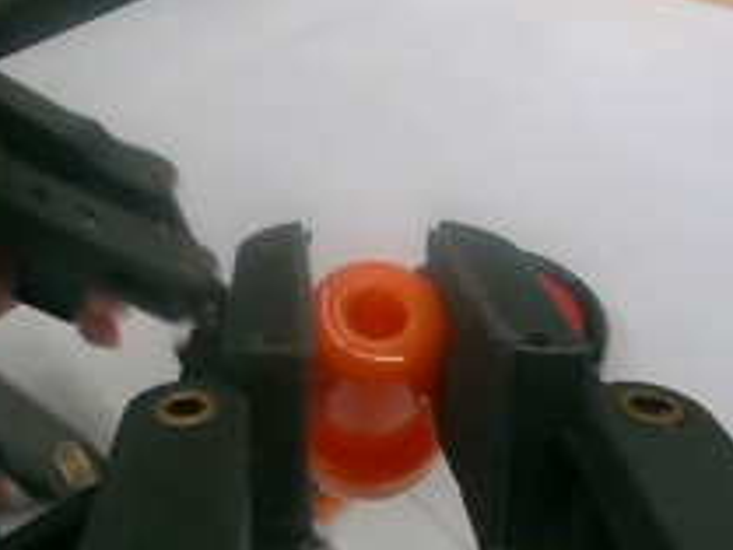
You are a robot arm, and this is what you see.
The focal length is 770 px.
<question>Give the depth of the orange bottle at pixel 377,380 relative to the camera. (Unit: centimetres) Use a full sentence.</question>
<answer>The camera sees the orange bottle at pixel 377,380 at a depth of 8.9cm.</answer>
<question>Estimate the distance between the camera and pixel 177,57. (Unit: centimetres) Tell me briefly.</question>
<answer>The scene depth at pixel 177,57 is 43.4cm.</answer>
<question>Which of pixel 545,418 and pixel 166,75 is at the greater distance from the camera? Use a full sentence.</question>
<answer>As for pixel 545,418 and pixel 166,75, the farther away is pixel 166,75.</answer>
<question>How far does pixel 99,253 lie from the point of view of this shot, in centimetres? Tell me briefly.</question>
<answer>The scene depth at pixel 99,253 is 14.6cm.</answer>
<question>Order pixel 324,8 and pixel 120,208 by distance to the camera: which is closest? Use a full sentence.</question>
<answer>For pixel 324,8 versus pixel 120,208, closer to the camera is pixel 120,208.</answer>
